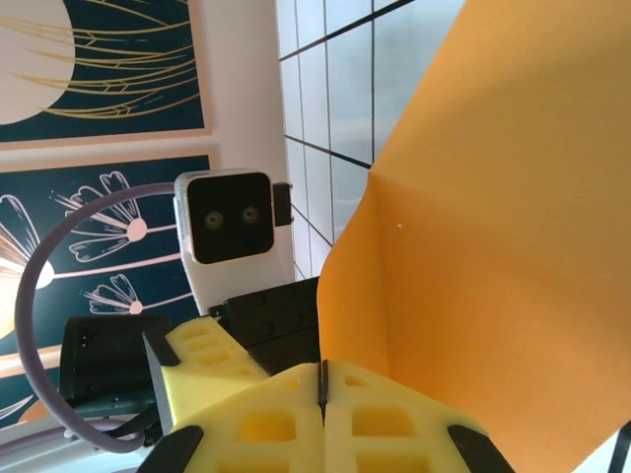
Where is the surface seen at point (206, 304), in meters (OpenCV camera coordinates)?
(-0.052, 0.030, 0.187)

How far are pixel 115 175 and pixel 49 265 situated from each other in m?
0.180

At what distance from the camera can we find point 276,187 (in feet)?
0.645

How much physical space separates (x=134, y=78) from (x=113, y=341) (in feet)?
1.623

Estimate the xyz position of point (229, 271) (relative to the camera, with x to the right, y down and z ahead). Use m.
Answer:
(-0.042, 0.015, 0.189)

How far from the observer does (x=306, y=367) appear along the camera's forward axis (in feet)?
0.282

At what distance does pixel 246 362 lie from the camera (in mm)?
123

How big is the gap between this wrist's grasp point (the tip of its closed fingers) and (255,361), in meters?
0.038

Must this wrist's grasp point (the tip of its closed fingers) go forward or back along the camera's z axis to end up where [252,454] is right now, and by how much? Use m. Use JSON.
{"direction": "back", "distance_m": 0.035}

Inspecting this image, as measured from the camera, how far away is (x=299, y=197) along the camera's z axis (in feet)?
1.763

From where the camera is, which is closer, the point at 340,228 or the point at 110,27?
the point at 340,228

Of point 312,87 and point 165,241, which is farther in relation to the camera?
point 165,241

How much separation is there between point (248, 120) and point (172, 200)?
187 millimetres

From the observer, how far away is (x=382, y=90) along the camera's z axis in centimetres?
25.8

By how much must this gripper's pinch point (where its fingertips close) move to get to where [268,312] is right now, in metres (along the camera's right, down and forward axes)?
(-0.024, 0.000, 0.094)

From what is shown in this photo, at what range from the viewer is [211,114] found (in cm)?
62.6

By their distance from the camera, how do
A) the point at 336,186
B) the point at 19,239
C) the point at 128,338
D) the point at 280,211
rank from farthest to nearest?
the point at 19,239 → the point at 336,186 → the point at 128,338 → the point at 280,211

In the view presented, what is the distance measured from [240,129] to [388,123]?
43.7 cm

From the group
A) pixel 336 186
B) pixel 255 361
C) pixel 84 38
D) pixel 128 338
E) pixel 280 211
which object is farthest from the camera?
pixel 84 38

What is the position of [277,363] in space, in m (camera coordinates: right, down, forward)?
(-0.018, 0.058, 0.185)

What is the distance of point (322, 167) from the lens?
1.356 feet

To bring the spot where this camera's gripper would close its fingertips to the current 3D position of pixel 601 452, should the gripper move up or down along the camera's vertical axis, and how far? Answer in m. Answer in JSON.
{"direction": "down", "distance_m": 0.041}

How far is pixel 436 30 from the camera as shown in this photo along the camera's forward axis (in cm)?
19.2

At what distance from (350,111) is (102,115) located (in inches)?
17.81

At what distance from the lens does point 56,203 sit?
0.603 metres

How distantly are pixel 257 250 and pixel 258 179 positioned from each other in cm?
3.5
